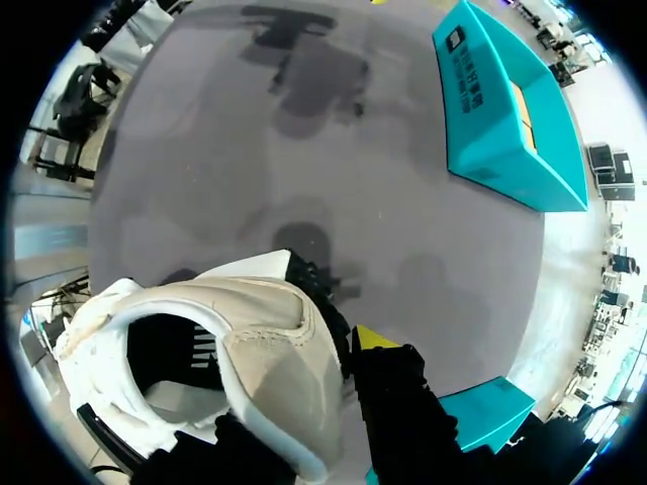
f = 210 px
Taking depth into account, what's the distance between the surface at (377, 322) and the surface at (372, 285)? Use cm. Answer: That's roughly 5 centimeters.
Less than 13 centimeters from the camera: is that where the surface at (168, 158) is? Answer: no
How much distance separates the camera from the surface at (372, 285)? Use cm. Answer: Looks like 27 centimeters.
